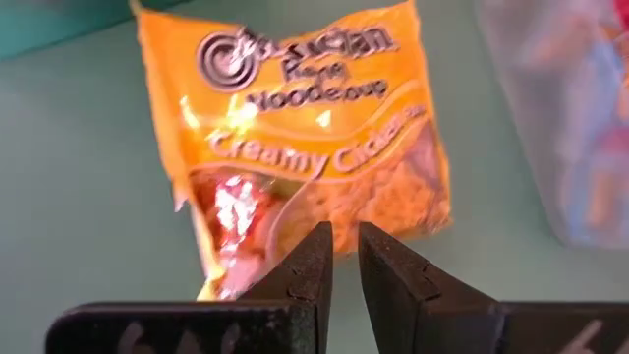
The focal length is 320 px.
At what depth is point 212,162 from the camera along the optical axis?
119mm

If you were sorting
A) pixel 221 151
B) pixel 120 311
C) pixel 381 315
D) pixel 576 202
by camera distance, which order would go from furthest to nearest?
pixel 576 202
pixel 221 151
pixel 381 315
pixel 120 311

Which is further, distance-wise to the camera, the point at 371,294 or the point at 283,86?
the point at 283,86

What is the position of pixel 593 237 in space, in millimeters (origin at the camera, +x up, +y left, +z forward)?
(-38, -184, 210)

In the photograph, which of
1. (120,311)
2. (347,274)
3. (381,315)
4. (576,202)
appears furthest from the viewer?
(576,202)

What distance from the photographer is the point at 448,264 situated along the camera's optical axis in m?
0.184

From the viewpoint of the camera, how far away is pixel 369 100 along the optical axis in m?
0.134

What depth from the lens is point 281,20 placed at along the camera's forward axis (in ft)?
0.606

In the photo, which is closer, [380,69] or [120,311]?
[120,311]

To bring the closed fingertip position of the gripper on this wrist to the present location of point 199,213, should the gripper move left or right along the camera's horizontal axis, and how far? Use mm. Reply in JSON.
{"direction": "left", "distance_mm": 54}

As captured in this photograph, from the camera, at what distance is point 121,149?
144mm

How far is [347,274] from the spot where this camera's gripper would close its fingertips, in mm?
62

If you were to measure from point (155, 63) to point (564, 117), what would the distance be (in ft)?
0.801

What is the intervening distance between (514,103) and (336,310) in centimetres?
19.0

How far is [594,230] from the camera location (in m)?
0.205

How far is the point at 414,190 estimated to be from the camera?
13.9cm

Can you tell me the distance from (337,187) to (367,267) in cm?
4.3

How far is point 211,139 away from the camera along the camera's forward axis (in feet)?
0.389

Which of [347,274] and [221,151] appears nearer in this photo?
[221,151]

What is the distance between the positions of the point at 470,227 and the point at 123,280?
186 millimetres

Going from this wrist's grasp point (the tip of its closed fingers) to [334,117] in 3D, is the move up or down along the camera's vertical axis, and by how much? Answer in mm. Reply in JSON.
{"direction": "up", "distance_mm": 44}

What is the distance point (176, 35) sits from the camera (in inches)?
4.64

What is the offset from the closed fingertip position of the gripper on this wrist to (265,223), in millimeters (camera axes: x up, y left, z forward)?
(3, 29, 11)

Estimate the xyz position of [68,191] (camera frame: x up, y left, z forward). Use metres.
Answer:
(-0.005, 0.106, 0.134)

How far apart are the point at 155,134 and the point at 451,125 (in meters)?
0.174

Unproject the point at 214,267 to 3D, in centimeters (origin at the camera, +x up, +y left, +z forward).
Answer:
(-3.3, 3.8, 11.8)

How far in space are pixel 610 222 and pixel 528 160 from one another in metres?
0.059
